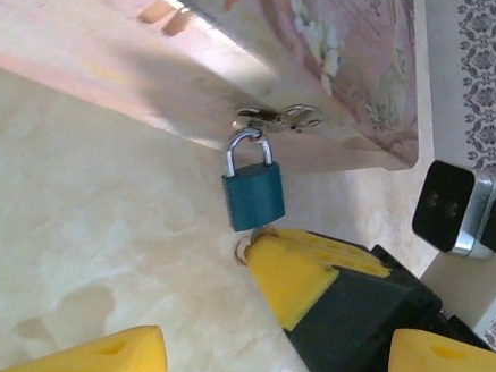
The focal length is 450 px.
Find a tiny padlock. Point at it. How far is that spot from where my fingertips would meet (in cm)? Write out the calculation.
Where the fingertips would meet: pixel (277, 350), depth ≈ 9.4 cm
Tiny padlock: pixel (254, 195), depth ≈ 18.4 cm
Ahead = object depth - fingertip depth = 18.4 - 9.4 = 9.0 cm
Right of the fingertips ≈ -0.9 cm
Down from the fingertips ≈ -3.1 cm
Distance = √(ahead² + right² + down²) = √(9.0² + (-0.9)² + (-3.1)²) = 9.6 cm
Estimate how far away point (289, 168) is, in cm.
27.4
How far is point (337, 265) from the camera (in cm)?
18.8
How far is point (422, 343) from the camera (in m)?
0.082
